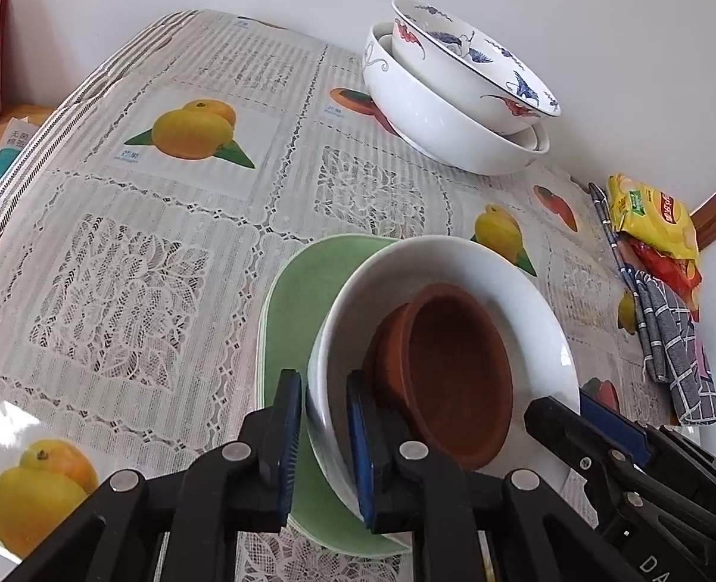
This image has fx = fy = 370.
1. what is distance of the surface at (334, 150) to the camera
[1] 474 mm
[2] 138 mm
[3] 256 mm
3
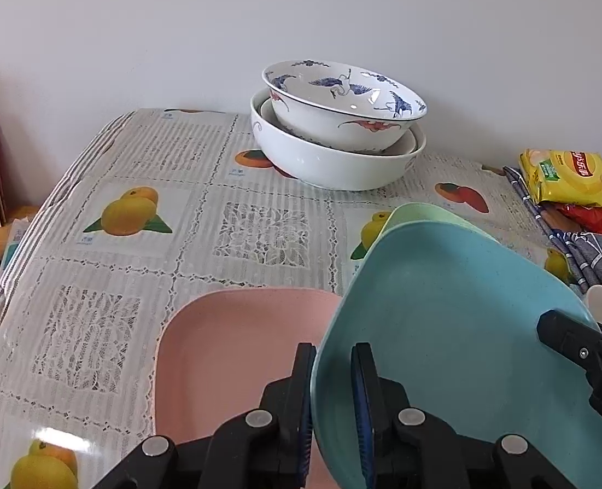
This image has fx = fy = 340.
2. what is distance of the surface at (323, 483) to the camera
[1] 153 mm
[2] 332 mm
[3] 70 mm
1
